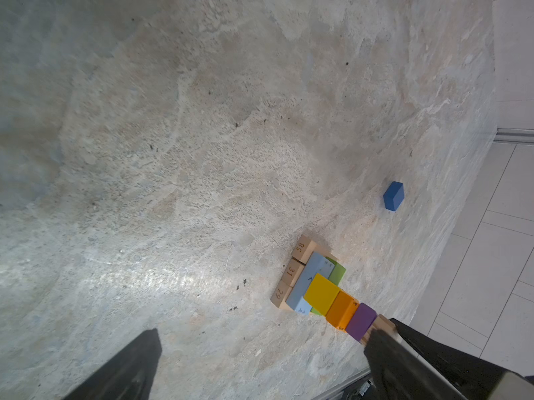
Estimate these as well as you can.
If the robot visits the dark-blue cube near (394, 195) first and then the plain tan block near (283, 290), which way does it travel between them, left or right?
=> Left.
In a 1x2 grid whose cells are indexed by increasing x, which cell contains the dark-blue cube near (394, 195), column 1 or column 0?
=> Column 1.
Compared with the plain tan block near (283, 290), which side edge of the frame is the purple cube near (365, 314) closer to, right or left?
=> Right.
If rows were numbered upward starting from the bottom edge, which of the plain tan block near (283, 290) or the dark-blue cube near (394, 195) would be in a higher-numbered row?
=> The dark-blue cube.
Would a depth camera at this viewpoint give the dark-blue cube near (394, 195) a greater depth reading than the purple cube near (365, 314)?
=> Yes.
